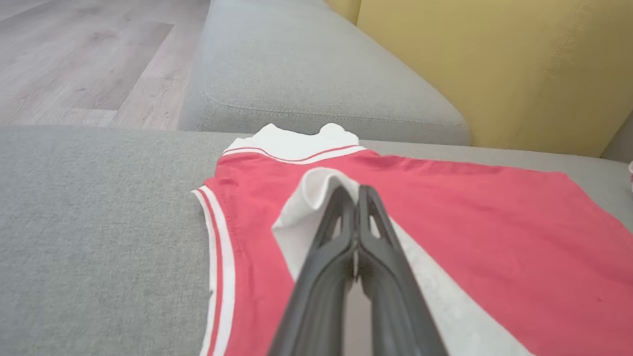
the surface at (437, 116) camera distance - 65.5 cm.
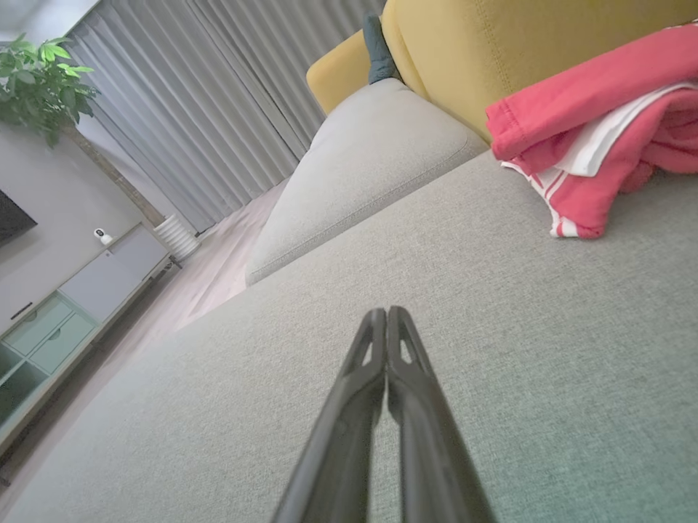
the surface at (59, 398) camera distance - 226.8 cm.
